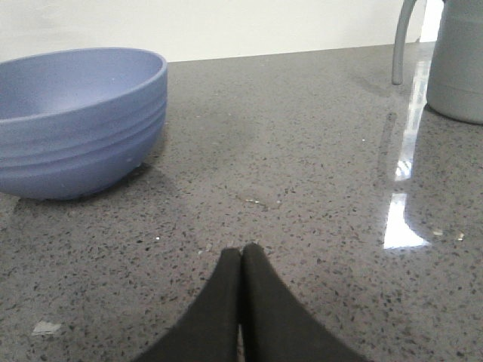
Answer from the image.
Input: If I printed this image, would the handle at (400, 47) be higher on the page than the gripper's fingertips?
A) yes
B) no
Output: A
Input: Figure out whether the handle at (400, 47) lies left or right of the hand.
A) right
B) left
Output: A
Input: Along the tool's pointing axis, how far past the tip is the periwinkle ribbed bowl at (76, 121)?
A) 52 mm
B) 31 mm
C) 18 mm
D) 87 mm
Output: D
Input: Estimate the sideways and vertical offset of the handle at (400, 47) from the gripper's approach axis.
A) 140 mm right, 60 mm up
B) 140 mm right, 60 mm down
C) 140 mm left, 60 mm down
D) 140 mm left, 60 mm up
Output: A
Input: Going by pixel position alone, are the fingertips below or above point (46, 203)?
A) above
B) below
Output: B
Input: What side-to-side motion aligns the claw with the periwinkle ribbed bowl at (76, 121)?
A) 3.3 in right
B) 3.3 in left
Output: B
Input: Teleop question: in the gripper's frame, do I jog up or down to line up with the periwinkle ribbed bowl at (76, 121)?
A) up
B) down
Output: A
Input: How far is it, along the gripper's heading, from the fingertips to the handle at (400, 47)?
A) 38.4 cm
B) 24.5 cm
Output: B
